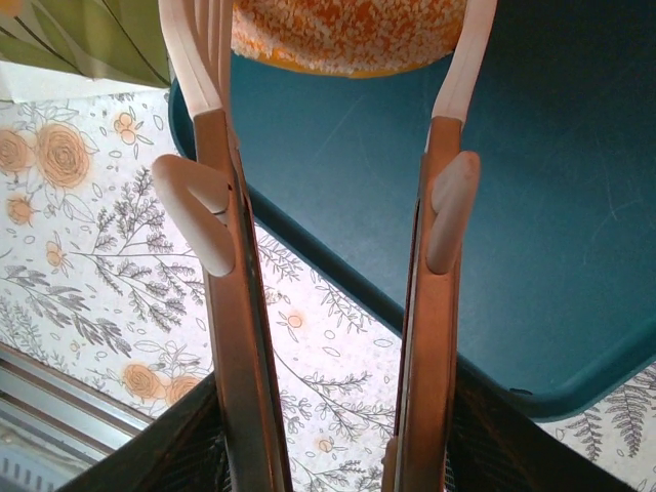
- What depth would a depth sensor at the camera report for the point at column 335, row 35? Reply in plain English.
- 14.2 centimeters, roughly.
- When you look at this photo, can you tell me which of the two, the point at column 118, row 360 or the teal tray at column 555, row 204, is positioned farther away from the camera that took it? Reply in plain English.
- The point at column 118, row 360.
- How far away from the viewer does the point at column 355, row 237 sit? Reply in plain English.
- Around 21.2 centimeters.
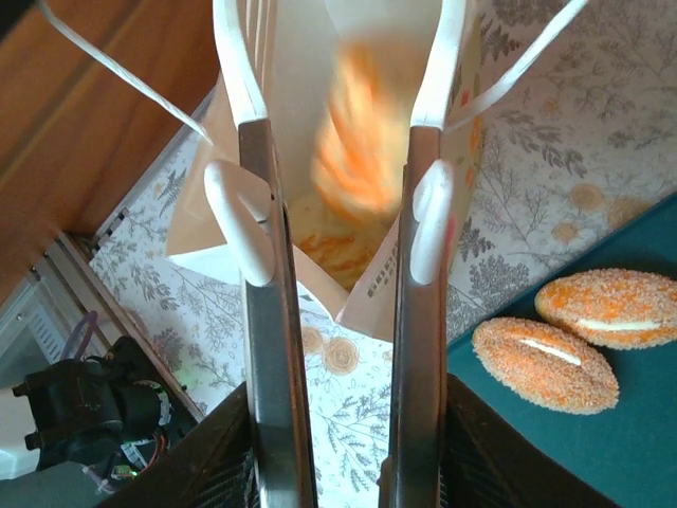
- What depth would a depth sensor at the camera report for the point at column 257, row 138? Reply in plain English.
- 9.4 centimeters, roughly.
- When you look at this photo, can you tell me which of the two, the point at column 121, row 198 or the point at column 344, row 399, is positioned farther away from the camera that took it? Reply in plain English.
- The point at column 121, row 198.
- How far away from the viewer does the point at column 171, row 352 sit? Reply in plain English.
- Around 50.2 centimeters.
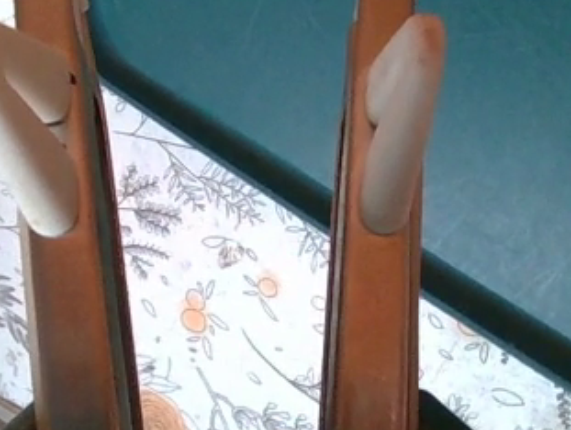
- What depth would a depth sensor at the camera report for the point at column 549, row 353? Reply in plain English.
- 23.0 centimeters, roughly.
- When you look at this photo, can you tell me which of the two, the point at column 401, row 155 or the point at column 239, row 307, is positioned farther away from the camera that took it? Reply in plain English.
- The point at column 239, row 307.
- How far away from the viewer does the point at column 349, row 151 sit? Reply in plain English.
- Around 8.0 centimeters.
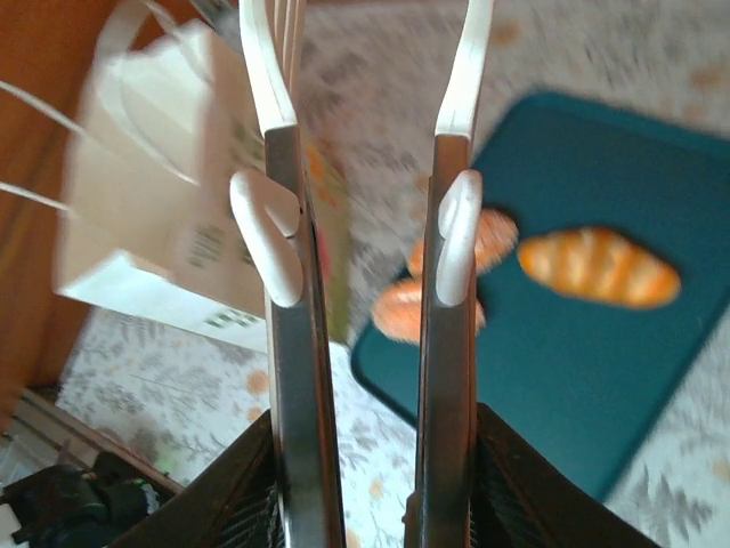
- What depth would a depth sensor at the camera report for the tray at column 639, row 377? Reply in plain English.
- 37.9 centimeters, roughly.
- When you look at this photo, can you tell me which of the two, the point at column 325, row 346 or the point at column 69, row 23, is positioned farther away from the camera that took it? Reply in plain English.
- The point at column 69, row 23.
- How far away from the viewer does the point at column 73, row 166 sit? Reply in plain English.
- Around 34.3 centimeters.
